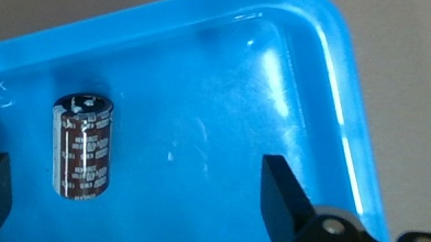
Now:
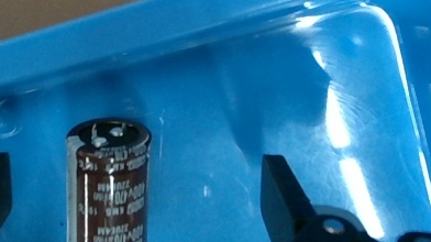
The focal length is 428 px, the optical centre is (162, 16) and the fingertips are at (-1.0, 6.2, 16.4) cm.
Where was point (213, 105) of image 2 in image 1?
[157, 84]
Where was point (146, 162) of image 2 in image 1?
[109, 123]
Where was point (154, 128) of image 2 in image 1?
[116, 100]
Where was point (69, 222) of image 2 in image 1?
[55, 165]
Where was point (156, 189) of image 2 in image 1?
[116, 142]
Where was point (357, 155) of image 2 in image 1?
[257, 120]
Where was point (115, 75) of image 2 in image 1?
[88, 63]
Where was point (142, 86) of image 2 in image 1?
[107, 70]
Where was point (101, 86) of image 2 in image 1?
[78, 70]
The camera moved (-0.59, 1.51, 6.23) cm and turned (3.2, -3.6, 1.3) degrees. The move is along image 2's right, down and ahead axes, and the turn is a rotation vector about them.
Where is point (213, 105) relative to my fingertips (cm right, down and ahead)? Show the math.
Same point in image 1: (157, 84)
Lens distortion: small
With the camera's turn undone = (157, 84) rotated by (-3.2, 3.6, -1.3) degrees = (186, 109)
Shift in x = 186 - 213 = -27 px
Pixels from centre = 186 - 162 = 24 px
Depth = (focal length * move right - pixels from centre * move ahead) / shift = (428 * (-0.59) - 24 * 6.23) / (-27) = (-252.52 - 149.52) / (-27) = -402.04 / (-27) = 14.9 cm
Right of the camera = (x - centre x) * depth / focal length = (213 - 162) * 14.9 / 428 = 1.8 cm
Down from the camera = (y - centre y) * depth / focal length = (105 - 16) * 14.9 / 428 = 3.1 cm
From the fingertips = (right, down, depth) - fingertips = (1.8, 3.1, 14.9) - (-1.0, 6.2, 16.4) = (2.8, -3.1, -1.5) cm
Between the fingers? no
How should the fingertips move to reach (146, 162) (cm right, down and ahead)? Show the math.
Same point in image 1: (109, 123)
Lens distortion: small
With the camera's turn undone = (109, 123) rotated by (-3.2, 3.6, -1.3) degrees = (138, 149)
Shift in y = 149 - 162 = -13 px
Pixels from centre = 149 - 16 = 133 px
Depth = (focal length * move down - pixels from centre * move ahead) / shift = (428 * 1.51 - 133 * 6.23) / (-13) = (646.28 - 828.59) / (-13) = -182.31 / (-13) = 14.0 cm
Right of the camera = (x - centre x) * depth / focal length = (146 - 162) * 14.0 / 428 = -0.5 cm
Down from the camera = (y - centre y) * depth / focal length = (162 - 16) * 14.0 / 428 = 4.8 cm
From the fingertips = (right, down, depth) - fingertips = (-0.5, 4.8, 14.0) - (-1.0, 6.2, 16.4) = (0.5, -1.4, -2.4) cm
Between the fingers? maybe
